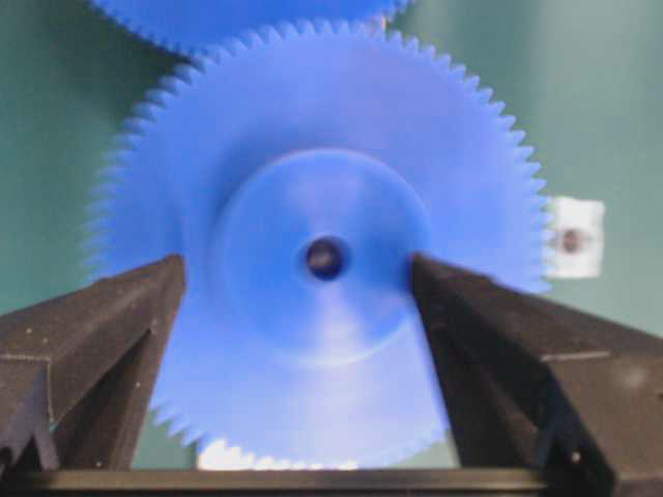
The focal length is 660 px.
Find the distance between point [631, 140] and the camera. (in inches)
Approximately 10.7 inches.
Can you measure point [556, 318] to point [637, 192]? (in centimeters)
Approximately 19.0 centimeters.
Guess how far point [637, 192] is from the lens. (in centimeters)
Approximately 27.3 centimeters.
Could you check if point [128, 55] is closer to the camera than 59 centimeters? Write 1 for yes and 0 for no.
1
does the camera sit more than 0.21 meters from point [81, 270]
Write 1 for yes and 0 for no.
1
